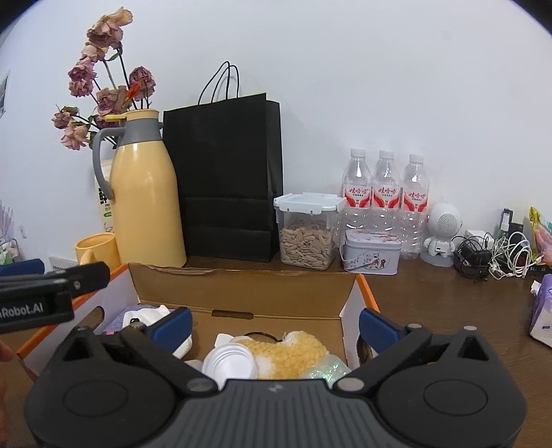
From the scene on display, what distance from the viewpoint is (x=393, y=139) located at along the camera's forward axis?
0.481 metres

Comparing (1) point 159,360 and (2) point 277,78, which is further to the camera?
(2) point 277,78

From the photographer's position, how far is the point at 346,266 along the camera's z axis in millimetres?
464

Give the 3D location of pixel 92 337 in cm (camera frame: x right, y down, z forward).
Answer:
(-6.4, 3.1, 6.8)

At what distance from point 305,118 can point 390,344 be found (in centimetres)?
52.9

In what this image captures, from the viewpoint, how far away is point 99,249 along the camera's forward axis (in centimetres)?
40.5

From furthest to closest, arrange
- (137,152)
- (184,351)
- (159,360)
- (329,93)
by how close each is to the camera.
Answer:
1. (329,93)
2. (137,152)
3. (184,351)
4. (159,360)

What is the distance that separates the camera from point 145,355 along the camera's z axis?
0.065 meters

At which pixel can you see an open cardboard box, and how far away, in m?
(241, 293), 0.331 m

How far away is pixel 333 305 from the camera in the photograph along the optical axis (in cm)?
32.3

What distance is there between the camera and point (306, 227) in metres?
0.458

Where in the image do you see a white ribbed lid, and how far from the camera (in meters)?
(229, 361), 0.164 meters

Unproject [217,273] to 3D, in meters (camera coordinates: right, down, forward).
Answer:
(-0.077, 0.031, 0.324)

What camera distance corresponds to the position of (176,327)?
113 mm

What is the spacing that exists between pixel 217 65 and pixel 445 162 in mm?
587

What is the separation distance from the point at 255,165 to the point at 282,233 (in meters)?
0.138

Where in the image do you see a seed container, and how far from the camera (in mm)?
[306, 231], 460 mm

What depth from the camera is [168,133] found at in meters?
0.490

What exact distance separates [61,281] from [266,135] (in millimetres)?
407

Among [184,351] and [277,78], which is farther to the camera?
[277,78]

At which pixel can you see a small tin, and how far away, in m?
(373,251), 0.443 m
